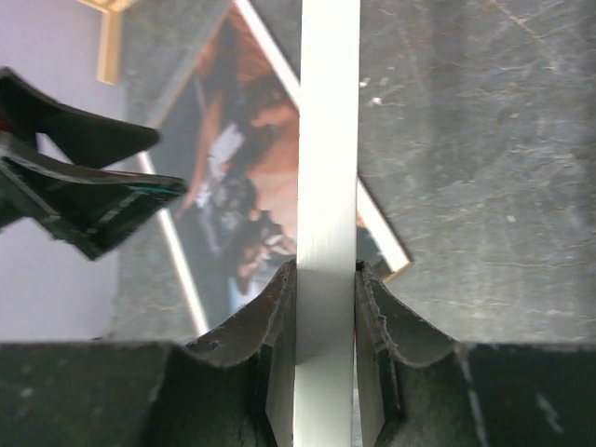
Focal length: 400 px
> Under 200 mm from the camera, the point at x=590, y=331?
No
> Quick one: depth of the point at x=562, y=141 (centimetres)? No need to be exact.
26 cm
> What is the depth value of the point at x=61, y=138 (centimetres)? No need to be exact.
35 cm
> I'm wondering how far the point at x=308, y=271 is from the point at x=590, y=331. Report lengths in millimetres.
218 mm
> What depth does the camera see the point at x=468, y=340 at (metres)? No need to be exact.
0.29 m
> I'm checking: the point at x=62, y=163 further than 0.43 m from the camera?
No
